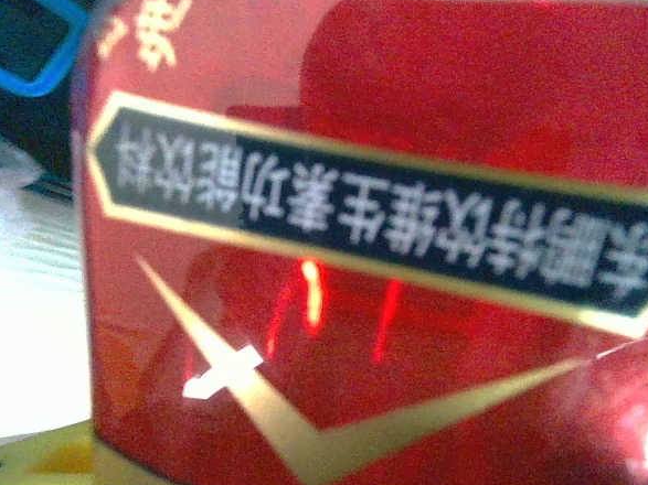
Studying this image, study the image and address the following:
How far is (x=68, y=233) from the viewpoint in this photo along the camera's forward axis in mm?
403

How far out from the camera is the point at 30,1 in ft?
1.438

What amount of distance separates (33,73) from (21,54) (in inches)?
0.91

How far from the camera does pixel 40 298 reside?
353 mm

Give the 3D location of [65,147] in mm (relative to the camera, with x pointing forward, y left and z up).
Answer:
(584, 345, 128)

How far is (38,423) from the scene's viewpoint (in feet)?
1.257

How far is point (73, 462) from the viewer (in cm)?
6.3

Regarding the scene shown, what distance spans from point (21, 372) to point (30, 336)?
0.029 metres

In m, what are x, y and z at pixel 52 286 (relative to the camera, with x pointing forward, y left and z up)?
(0.363, 0.227, -0.036)

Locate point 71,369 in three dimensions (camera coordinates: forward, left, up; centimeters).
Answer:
(37.6, 22.0, -11.1)

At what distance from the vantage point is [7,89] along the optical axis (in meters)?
0.502

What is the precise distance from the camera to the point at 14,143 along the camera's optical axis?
0.554m

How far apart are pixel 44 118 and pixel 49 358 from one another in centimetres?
33.2

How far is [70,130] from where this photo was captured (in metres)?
0.567

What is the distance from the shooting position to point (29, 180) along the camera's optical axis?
15.48 inches
